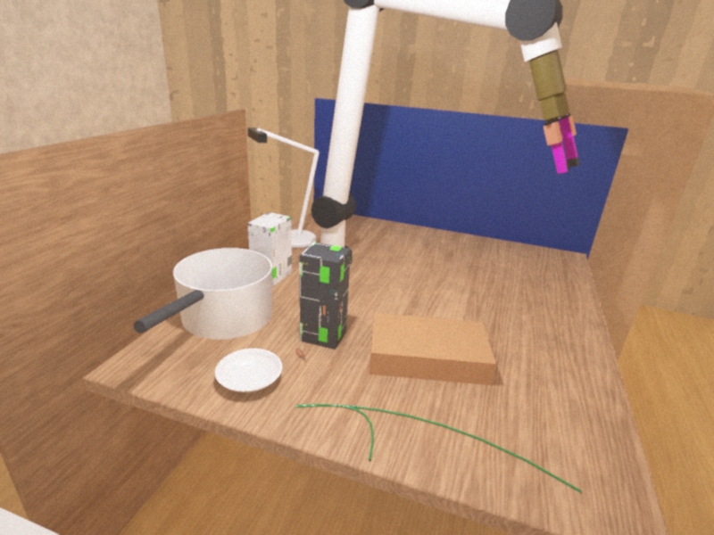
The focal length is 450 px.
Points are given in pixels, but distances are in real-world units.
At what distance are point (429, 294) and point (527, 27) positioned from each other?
0.607 metres

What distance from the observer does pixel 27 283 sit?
96.3 centimetres

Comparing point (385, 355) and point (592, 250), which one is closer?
point (385, 355)

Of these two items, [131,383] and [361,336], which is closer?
[131,383]

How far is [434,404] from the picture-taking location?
2.549ft

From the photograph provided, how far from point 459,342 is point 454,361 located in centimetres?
5.7

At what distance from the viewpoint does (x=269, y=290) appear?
948mm

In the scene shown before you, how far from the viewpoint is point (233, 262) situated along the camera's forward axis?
104.6cm

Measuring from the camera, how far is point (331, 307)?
0.859 m

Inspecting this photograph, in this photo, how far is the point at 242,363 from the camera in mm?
835

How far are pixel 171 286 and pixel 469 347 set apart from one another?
0.985m

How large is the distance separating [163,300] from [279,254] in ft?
1.695

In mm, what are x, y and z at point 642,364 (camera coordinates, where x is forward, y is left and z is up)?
(2344, -1493, -507)

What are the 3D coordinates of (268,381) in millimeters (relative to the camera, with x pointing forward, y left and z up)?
(798, 158, -203)

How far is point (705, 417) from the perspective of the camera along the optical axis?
79.24 inches

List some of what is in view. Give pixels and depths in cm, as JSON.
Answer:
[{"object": "bowl", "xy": [248, 370], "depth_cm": 82.4}, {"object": "box", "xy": [431, 349], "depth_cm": 83.5}]

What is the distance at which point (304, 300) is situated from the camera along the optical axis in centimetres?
87.2

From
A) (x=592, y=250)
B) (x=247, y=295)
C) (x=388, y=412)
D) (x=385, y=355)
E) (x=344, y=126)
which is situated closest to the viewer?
(x=388, y=412)
